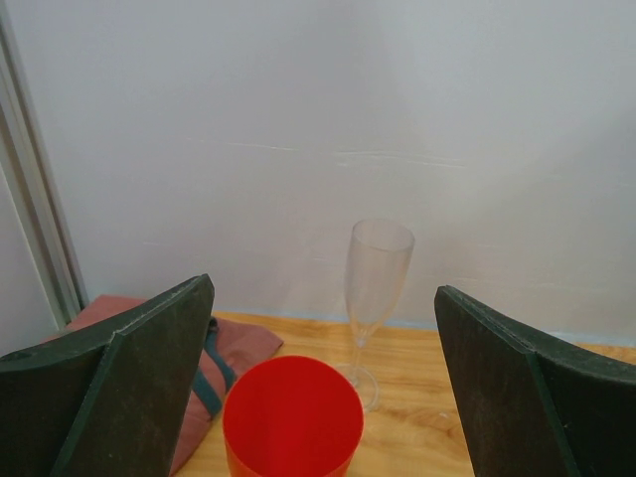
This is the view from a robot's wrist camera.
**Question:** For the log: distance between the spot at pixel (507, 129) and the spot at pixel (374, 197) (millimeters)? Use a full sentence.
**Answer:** The spot at pixel (507, 129) and the spot at pixel (374, 197) sit about 156 millimeters from each other.

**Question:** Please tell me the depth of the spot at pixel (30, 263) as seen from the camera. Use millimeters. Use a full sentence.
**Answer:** The estimated depth of the spot at pixel (30, 263) from the camera is 443 millimeters.

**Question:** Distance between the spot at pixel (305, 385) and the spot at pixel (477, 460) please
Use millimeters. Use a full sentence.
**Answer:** The spot at pixel (305, 385) and the spot at pixel (477, 460) sit about 177 millimeters from each other.

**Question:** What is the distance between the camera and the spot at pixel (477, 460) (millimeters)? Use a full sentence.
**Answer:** The depth of the spot at pixel (477, 460) is 109 millimeters.

